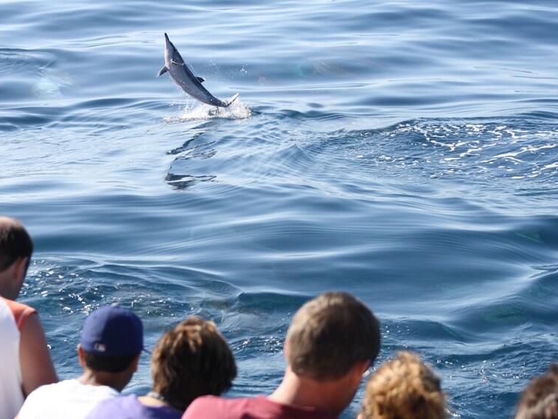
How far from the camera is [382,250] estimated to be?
17.4 metres

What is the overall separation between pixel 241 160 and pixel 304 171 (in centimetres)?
133

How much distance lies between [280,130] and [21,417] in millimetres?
18584

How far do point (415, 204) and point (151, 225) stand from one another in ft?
10.3

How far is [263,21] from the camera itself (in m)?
44.5

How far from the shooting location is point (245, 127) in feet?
86.0

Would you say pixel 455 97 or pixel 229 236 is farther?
pixel 455 97

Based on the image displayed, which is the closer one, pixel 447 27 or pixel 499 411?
pixel 499 411

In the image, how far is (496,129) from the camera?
25.4 m

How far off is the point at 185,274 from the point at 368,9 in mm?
30707

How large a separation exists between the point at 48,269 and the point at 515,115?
41.4ft

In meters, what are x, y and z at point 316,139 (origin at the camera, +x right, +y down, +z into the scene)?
(0.55, -1.02, 24.70)

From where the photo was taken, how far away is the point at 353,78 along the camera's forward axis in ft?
114

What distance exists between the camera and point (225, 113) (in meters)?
27.9

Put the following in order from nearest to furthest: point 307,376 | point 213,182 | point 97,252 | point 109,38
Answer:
point 307,376 < point 97,252 < point 213,182 < point 109,38

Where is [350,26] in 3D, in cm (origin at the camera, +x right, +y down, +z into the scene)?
(180, -459, 4275)

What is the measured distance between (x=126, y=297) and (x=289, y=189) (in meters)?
6.21

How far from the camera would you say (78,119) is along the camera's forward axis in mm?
28758

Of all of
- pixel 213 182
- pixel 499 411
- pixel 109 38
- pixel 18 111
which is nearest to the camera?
pixel 499 411

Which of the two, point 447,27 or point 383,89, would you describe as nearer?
point 383,89

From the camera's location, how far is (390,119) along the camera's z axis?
2711 centimetres

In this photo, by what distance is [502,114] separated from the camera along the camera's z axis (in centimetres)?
2718

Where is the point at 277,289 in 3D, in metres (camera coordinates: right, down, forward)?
(-0.01, 0.73, 15.48)
